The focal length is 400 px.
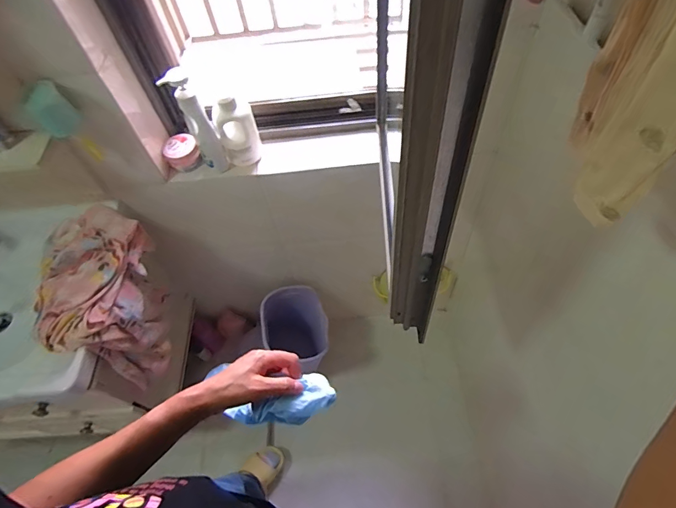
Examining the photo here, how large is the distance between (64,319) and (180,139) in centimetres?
49.3

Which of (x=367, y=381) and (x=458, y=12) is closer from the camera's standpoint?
(x=458, y=12)

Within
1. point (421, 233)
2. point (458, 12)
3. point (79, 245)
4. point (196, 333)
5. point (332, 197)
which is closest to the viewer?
point (458, 12)

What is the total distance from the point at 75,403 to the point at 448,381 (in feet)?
4.29

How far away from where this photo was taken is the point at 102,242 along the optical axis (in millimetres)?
938

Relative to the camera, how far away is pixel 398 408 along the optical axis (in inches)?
69.28

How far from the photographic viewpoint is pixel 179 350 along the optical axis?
1411 millimetres

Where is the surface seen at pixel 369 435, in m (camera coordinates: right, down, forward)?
(0.142, 0.813, 1.799)

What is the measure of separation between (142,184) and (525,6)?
39.34 inches

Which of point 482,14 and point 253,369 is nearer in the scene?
point 482,14

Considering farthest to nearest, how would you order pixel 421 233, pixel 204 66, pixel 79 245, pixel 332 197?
pixel 332 197 > pixel 204 66 > pixel 79 245 > pixel 421 233

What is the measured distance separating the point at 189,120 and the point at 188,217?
51.6 centimetres

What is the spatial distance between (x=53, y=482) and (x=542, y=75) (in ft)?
3.21

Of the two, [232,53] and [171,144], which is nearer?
[171,144]

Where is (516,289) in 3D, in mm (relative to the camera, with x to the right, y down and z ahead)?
(416, 81, 931)

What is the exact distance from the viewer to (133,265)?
972mm

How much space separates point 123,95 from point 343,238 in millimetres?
1056

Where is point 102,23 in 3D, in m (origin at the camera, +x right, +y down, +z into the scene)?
(-0.480, -0.469, 0.816)

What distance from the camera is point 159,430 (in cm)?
45.9

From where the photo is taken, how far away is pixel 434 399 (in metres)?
1.68

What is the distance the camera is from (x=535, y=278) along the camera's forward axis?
83.4 cm

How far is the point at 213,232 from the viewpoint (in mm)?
1466

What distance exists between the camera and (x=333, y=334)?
1901 mm
